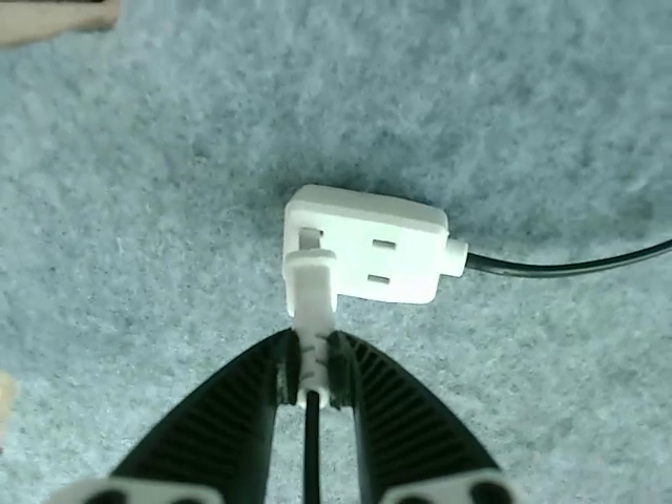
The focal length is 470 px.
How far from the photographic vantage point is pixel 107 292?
7.44 inches

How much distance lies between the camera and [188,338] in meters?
0.195

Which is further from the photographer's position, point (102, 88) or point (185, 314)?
point (185, 314)

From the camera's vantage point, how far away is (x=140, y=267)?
7.11 inches

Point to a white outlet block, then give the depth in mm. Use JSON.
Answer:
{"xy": [378, 250], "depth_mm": 153}

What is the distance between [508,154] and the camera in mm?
144

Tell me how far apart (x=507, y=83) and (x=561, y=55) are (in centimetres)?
1.5

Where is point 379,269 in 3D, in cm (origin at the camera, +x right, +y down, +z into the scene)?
(1.0, 0.6, 15.6)

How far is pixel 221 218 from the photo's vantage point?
16.6 centimetres

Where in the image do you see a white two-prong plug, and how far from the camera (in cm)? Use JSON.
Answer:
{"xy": [312, 289], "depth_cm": 12.7}

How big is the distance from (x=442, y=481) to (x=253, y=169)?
4.39 inches

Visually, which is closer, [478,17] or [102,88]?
[478,17]

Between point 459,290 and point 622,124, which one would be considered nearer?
point 622,124

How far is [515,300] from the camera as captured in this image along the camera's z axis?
0.171m

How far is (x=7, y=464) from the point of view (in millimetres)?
259

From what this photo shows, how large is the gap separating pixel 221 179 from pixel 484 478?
0.396 ft

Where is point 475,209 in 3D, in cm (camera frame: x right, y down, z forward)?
(4.1, -1.4, 15.4)

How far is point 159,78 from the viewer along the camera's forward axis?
14.5 cm

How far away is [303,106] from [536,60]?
67 millimetres
